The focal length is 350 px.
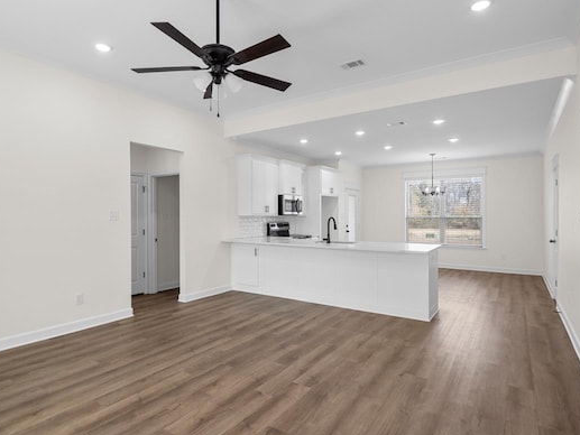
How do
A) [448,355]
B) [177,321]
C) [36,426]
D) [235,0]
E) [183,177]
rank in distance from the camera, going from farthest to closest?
[183,177]
[177,321]
[448,355]
[235,0]
[36,426]

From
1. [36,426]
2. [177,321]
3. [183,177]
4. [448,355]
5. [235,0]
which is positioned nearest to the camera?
[36,426]

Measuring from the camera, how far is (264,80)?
2.92 m

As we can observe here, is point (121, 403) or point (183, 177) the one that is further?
point (183, 177)

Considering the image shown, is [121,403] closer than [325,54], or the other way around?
[121,403]

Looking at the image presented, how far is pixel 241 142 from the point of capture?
645cm

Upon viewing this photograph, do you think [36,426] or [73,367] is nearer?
[36,426]

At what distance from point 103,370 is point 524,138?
7311 mm

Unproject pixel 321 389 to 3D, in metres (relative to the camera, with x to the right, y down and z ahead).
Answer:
(0.23, 1.31, 2.74)

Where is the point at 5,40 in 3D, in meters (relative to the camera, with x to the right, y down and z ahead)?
(-2.77, -1.72, 3.26)

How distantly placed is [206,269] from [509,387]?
4.24m

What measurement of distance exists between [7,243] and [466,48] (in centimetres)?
501

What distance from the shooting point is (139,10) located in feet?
9.32

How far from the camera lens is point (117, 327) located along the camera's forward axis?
4139 millimetres

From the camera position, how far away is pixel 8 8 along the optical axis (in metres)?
2.77

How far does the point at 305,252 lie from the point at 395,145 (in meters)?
3.07

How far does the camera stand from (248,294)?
5.93 m

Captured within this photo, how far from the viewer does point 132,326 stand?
4180mm

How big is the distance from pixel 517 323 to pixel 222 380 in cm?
369

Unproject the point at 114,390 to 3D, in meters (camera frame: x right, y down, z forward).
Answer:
(-1.34, 1.32, 2.65)

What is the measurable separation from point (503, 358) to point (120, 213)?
4.50m

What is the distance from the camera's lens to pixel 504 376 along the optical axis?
3.04 meters

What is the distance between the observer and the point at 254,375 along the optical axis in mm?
2960
